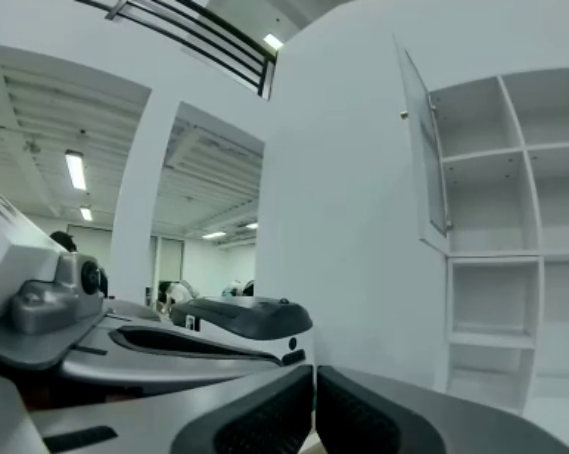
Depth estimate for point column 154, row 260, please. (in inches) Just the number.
236.0
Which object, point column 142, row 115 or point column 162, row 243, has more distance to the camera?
point column 162, row 243
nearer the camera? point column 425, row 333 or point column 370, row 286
point column 425, row 333
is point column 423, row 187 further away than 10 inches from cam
Yep
